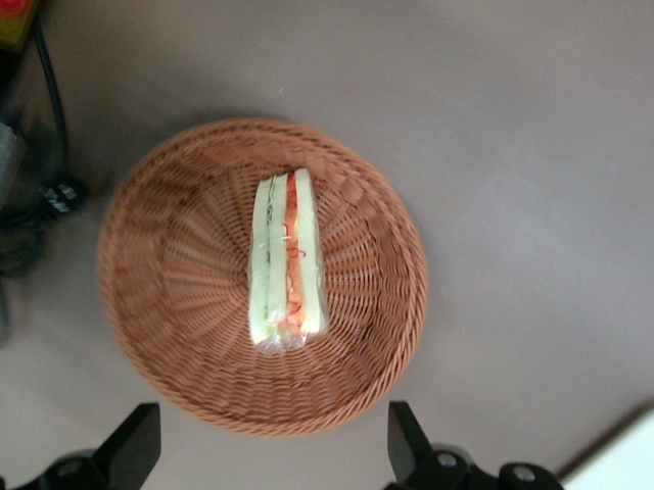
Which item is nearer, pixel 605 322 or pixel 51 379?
pixel 605 322

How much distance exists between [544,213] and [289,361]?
279 millimetres

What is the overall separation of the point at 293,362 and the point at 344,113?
0.800ft

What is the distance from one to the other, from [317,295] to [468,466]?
0.18 meters

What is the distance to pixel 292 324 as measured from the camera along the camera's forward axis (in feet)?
0.88

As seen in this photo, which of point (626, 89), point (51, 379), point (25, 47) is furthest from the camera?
point (51, 379)

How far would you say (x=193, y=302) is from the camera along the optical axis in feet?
1.26

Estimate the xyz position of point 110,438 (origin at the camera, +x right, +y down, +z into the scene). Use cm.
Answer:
(-6.3, 5.4, 11.3)

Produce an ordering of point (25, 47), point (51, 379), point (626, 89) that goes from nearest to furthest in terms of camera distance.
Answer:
point (626, 89) → point (25, 47) → point (51, 379)

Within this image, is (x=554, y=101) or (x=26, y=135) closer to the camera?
(x=554, y=101)

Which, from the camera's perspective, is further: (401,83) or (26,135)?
(26,135)

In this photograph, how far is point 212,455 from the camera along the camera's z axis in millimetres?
450

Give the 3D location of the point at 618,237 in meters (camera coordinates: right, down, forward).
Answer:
(0.263, -0.012, 0.359)

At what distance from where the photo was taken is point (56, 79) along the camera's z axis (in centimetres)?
36.6

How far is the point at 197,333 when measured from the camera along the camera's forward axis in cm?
39.3

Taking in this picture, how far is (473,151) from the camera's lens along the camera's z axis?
0.35 m

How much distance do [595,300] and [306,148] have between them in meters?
0.31

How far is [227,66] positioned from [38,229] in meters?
0.25

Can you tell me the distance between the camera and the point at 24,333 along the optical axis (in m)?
0.43

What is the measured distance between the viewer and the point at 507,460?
0.42 m

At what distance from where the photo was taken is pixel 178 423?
1.454ft

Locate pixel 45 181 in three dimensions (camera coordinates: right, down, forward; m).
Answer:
(-0.278, -0.067, 0.384)

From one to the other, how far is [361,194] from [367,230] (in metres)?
0.04
